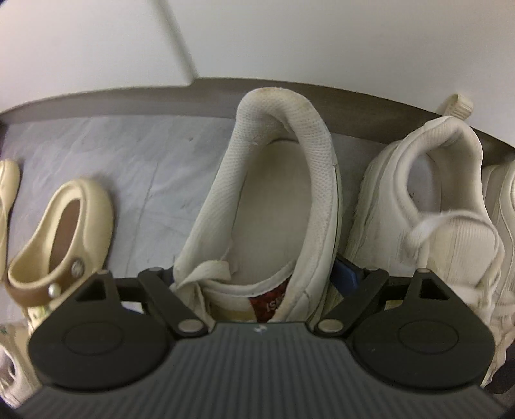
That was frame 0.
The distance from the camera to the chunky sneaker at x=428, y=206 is 7.4 inches.
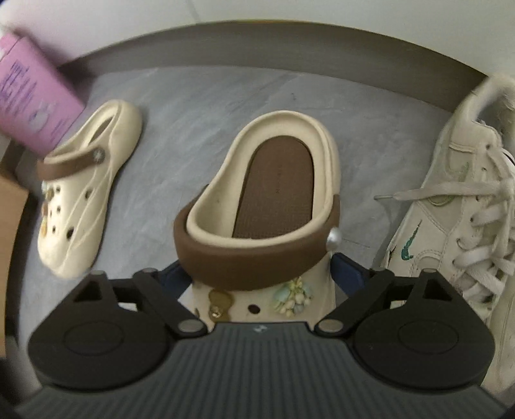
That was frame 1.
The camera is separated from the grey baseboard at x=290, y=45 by 9.0 inches.
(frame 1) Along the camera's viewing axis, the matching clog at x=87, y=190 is 8.0 inches out.
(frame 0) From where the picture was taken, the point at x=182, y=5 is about 3.4 inches away.
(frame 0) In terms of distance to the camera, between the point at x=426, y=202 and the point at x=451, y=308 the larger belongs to the point at x=426, y=202.
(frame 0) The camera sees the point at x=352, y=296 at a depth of 2.8 inches.
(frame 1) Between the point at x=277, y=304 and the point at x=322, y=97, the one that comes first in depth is the point at x=277, y=304.
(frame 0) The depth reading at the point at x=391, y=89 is 4.6 inches.
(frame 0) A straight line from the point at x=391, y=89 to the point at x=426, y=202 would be 5.0 inches long.
